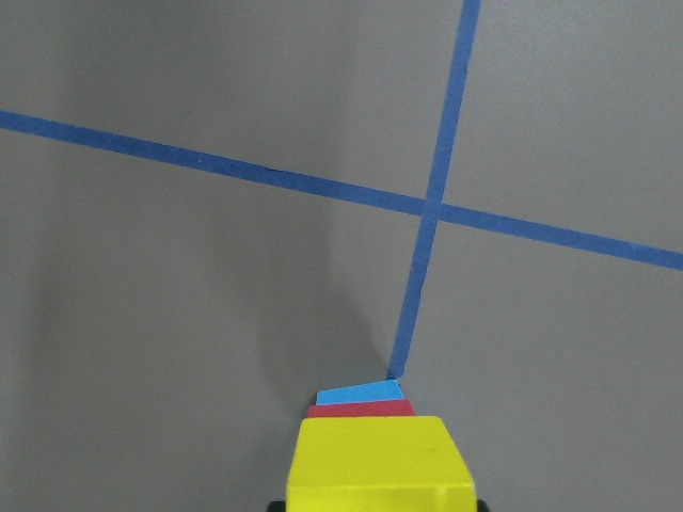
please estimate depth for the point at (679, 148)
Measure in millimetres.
292 millimetres

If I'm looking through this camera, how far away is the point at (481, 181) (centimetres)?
29.1 centimetres

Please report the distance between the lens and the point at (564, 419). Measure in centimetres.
30.2 centimetres

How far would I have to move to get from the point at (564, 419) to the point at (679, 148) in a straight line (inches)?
6.9 inches

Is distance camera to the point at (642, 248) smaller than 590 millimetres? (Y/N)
Y

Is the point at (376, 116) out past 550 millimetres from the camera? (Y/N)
N

